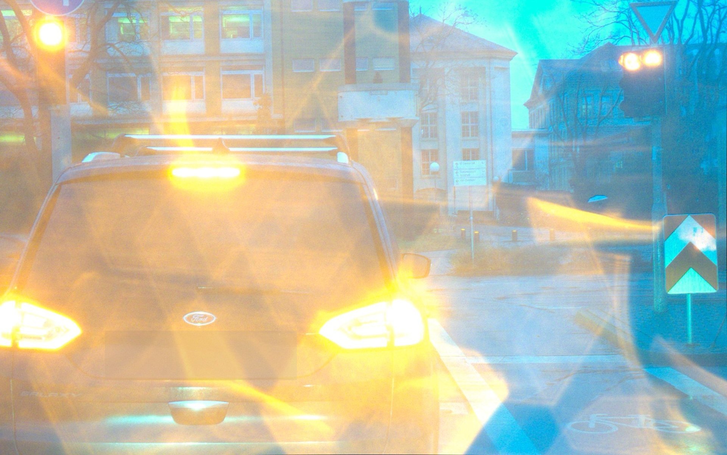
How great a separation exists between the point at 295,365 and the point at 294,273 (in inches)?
13.1

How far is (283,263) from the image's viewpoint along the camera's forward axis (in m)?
4.76

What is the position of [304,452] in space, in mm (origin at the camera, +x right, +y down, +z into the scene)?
(-207, 827, 4716)

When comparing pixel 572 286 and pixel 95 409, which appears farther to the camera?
pixel 572 286

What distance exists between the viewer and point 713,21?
15245 mm

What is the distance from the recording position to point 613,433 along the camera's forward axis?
40.8 ft

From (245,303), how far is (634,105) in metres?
8.43

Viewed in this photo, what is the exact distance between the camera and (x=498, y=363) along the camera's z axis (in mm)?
12556

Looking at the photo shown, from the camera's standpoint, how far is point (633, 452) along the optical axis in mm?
12397

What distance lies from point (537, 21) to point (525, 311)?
445cm

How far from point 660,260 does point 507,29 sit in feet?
14.4

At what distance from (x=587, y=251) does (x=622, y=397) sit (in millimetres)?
1439

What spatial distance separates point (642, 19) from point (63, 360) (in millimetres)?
12024

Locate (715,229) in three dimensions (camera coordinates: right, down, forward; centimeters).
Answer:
(338, 6, 1235)

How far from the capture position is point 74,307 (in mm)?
4698

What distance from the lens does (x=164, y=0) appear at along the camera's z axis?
41.8 ft

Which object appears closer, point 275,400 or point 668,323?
point 275,400

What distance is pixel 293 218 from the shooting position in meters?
4.75

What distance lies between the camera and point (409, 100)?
5662cm

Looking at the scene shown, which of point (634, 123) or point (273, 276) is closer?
point (273, 276)

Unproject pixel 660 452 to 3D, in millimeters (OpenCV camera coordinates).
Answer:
(2839, 2161, 12281)
